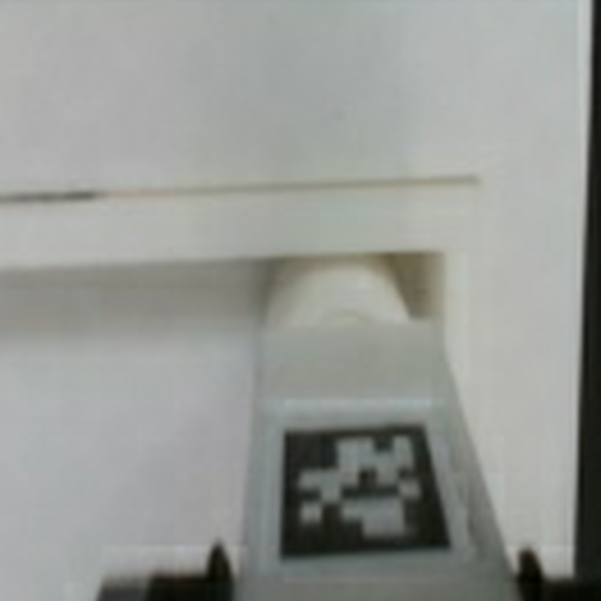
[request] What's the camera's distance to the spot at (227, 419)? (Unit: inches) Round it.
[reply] 6 inches
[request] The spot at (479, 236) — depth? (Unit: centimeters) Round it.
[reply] 13 centimeters
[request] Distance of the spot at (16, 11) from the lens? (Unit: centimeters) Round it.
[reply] 13 centimeters
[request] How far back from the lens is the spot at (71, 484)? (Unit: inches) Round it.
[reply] 7 inches
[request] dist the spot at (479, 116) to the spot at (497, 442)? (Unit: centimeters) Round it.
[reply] 4 centimeters
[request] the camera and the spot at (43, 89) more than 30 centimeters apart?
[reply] no
